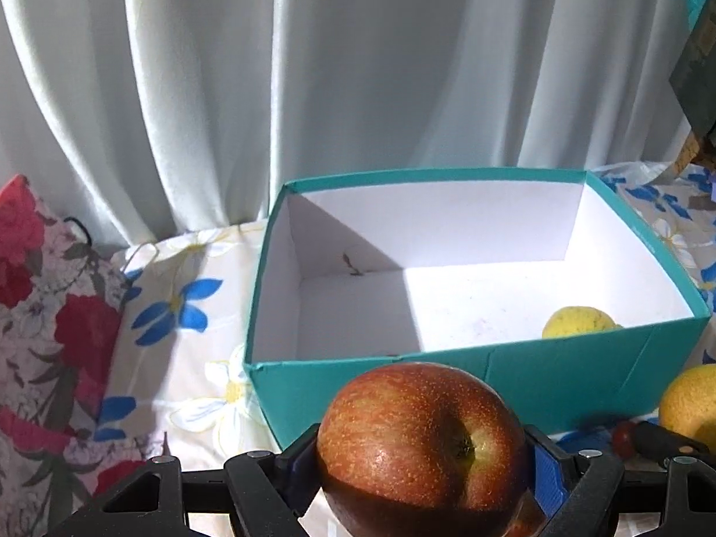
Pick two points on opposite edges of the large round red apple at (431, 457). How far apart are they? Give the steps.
Physical size ≈ 6.0 cm
Endpoints: (318, 457), (530, 457)
Size in pixels = 530 - 318 = 212 px
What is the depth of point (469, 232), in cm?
41.4
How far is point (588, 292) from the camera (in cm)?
41.5
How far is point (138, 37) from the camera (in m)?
0.283
